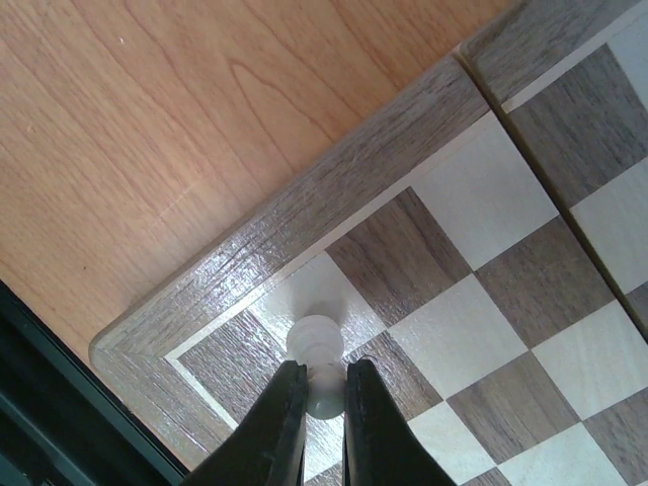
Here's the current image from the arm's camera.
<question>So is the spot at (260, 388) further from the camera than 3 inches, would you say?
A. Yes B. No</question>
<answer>A</answer>
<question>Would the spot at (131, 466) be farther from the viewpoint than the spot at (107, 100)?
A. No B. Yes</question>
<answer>B</answer>
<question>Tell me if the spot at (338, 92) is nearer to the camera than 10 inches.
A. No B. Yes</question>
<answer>B</answer>
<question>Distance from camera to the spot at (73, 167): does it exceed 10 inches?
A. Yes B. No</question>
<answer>B</answer>
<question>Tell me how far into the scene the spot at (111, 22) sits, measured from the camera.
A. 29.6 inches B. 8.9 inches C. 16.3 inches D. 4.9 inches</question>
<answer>D</answer>
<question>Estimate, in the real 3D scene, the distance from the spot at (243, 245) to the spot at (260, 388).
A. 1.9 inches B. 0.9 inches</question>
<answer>A</answer>
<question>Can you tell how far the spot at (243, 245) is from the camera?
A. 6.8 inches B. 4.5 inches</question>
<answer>B</answer>
